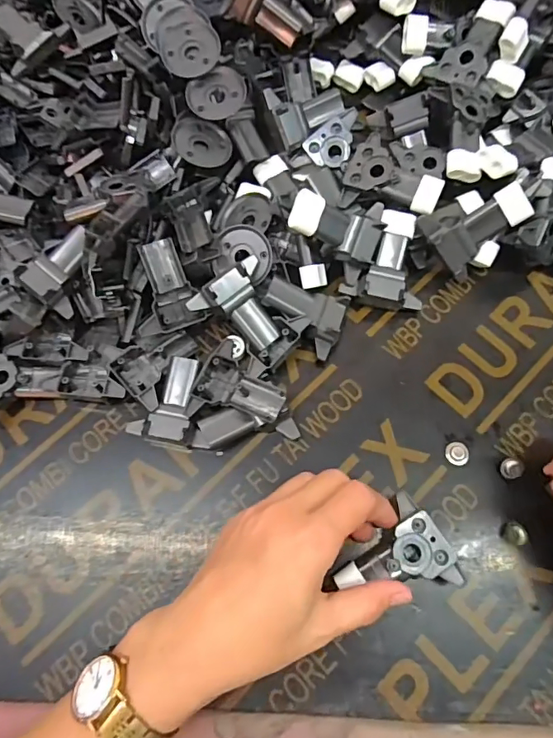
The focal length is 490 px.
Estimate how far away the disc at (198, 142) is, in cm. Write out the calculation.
Edge pixels: (171, 144), (233, 145)
Actual size ≈ 4.5 cm
Apparent size = √((233 − 171)² + (145 − 144)²) = 62 px
Depth = focal length × actual size ÷ apparent size = 490 × 4.5 ÷ 62 = 35.6 cm
